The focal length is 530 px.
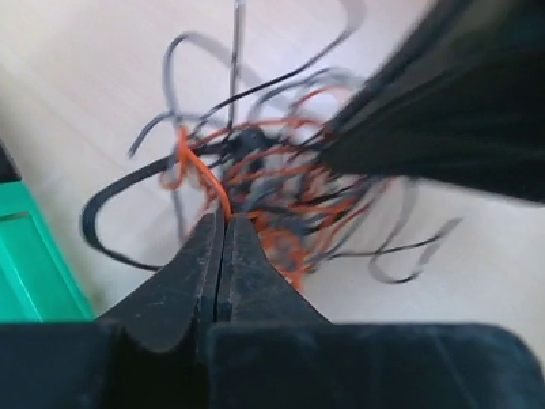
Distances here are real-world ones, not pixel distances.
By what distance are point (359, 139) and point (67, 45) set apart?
181 millimetres

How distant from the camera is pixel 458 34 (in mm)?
135

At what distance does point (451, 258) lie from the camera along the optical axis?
0.947ft

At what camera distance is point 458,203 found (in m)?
0.29

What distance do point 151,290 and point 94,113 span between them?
20.3 centimetres

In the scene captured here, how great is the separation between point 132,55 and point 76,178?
0.07 metres

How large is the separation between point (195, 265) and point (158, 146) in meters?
0.18

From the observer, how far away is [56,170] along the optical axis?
0.26m

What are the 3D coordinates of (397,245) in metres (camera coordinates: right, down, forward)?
(0.066, 0.021, 0.285)

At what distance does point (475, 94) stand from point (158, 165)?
0.555 feet

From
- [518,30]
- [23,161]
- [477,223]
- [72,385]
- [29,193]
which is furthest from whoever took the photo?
[477,223]

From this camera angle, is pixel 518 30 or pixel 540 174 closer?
pixel 518 30

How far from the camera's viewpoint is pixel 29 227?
8.78 inches

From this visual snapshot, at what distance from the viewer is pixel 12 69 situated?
26.9 centimetres

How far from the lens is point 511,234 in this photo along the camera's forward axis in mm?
297

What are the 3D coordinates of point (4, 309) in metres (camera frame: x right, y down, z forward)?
(-0.124, 0.049, 0.244)

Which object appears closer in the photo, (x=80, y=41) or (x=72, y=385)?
(x=72, y=385)

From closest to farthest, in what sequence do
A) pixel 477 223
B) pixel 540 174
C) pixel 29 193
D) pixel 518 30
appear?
pixel 518 30 < pixel 540 174 < pixel 29 193 < pixel 477 223

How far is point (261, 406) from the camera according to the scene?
32mm

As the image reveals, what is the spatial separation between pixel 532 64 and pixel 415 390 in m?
0.12

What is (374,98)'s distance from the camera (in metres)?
0.17

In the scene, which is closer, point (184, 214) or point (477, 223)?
point (184, 214)

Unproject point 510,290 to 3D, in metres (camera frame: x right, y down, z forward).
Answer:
(0.126, 0.045, 0.291)
